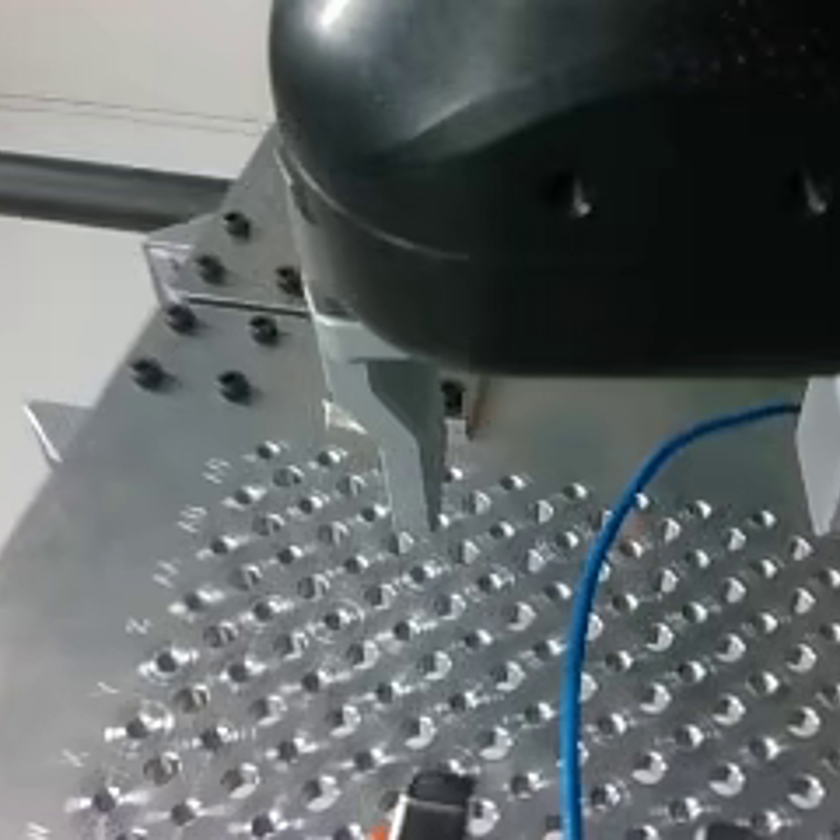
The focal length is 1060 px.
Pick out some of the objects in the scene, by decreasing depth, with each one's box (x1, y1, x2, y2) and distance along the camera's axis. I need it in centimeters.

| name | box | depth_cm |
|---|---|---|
| black metal bolt | [196, 256, 228, 284] | 40.0 |
| black metal bolt | [248, 315, 280, 346] | 37.7 |
| black metal bolt | [130, 357, 168, 392] | 36.0 |
| black metal bolt | [217, 371, 252, 402] | 35.6 |

